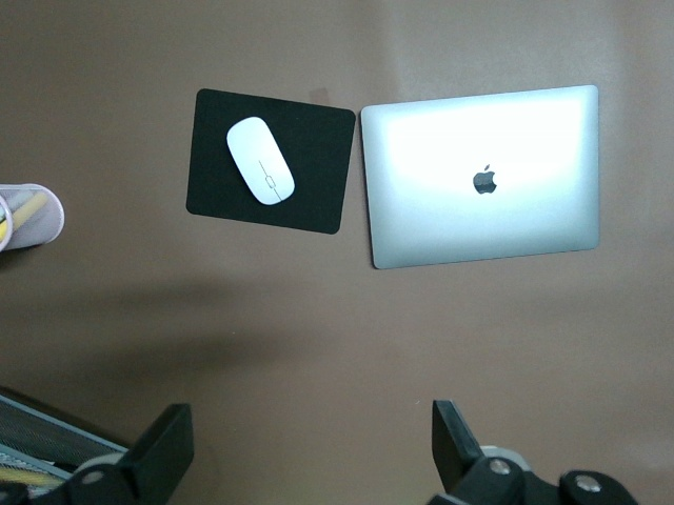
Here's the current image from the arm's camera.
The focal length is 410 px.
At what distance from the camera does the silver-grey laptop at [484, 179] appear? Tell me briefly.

From the viewpoint of this photo, the silver-grey laptop at [484, 179] is 528 millimetres away.

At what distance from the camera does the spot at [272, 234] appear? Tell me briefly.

From the viewpoint of this photo, the spot at [272, 234] is 545 millimetres away.

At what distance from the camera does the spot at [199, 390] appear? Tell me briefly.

From the viewpoint of this photo, the spot at [199, 390] is 578 millimetres away.

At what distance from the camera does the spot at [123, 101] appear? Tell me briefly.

From the viewpoint of this photo, the spot at [123, 101] is 519 millimetres away.

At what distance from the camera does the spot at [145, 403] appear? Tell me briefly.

From the viewpoint of this photo, the spot at [145, 403] is 581 millimetres away.

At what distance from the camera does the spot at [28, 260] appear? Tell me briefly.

From the viewpoint of this photo, the spot at [28, 260] is 550 millimetres away.

